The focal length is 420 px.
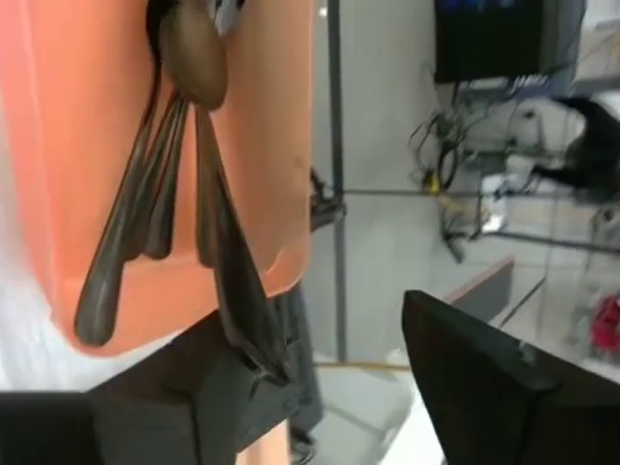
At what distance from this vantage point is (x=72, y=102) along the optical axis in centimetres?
17.5

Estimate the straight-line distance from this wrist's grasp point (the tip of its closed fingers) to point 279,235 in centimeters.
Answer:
13.6

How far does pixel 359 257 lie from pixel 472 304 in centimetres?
139.8

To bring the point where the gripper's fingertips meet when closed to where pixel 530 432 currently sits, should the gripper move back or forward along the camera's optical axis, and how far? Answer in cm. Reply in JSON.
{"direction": "back", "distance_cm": 4.9}

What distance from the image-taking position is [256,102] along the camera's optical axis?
9.24 inches

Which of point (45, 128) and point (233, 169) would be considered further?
point (233, 169)

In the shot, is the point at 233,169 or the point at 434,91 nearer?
the point at 233,169

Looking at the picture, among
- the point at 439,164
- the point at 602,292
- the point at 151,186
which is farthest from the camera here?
the point at 602,292

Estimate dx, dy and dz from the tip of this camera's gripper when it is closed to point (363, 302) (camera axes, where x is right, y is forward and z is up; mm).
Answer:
(245, 1887, -314)

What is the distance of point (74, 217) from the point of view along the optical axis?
0.596 feet

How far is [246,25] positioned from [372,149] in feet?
5.520

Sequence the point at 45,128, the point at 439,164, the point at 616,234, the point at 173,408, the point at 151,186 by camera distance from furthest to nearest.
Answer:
1. the point at 616,234
2. the point at 439,164
3. the point at 151,186
4. the point at 45,128
5. the point at 173,408

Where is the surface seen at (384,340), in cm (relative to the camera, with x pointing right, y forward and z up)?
(38.2, 219.6, -56.2)

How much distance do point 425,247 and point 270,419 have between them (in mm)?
2175

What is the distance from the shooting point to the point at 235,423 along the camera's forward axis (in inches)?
3.27

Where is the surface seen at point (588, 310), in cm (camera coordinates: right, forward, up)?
(240.4, 371.3, -67.7)

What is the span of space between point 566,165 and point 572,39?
2.979 feet

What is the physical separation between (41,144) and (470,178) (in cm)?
263.3

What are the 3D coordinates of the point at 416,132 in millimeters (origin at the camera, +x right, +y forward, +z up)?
(525, 2109, 498)

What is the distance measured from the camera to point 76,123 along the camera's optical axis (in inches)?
6.98

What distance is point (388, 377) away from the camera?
4.252 ft

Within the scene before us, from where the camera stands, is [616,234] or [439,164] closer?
[439,164]

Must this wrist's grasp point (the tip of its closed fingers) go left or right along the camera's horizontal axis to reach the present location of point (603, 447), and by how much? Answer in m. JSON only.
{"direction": "right", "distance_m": 0.028}

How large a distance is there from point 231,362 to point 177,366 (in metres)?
0.014

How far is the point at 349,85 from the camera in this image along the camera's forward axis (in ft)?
5.488

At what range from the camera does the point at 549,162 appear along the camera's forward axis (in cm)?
257.3

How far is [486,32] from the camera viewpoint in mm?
1891
